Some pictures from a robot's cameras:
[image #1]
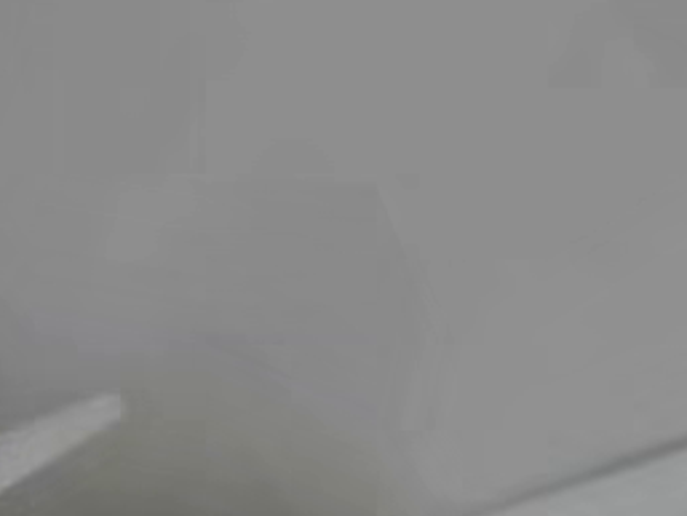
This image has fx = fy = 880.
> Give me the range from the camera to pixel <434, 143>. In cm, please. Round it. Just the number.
67
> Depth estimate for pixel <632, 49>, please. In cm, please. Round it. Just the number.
62
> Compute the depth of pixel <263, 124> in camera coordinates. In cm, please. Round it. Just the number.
71
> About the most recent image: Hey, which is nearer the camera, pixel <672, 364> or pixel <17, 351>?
pixel <672, 364>
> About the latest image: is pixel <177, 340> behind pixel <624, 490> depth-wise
yes
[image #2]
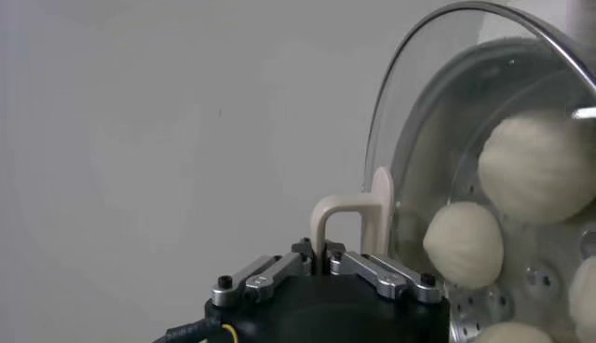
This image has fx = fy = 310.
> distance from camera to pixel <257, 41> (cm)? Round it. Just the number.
51
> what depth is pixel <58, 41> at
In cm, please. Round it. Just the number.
54
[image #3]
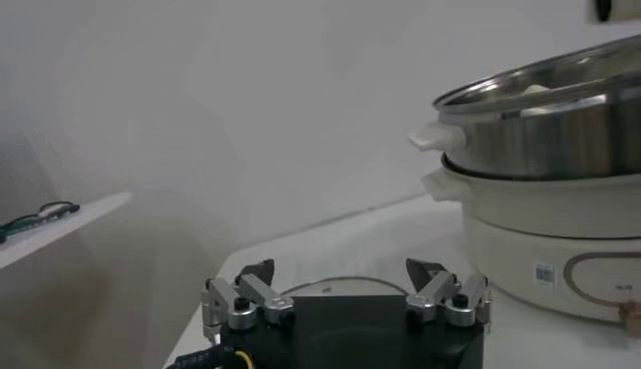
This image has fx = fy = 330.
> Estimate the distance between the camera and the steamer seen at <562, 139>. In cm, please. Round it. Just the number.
25
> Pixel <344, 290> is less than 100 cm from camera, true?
yes
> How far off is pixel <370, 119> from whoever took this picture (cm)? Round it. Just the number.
68
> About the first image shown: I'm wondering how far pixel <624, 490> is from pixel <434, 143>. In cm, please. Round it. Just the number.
30
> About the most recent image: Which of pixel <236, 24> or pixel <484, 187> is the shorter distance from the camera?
pixel <484, 187>
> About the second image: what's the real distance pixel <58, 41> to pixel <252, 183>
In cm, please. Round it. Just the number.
43
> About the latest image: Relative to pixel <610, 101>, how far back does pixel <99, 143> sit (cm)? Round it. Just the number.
46
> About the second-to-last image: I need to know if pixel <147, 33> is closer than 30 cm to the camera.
no
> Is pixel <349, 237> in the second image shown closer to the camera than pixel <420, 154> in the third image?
yes
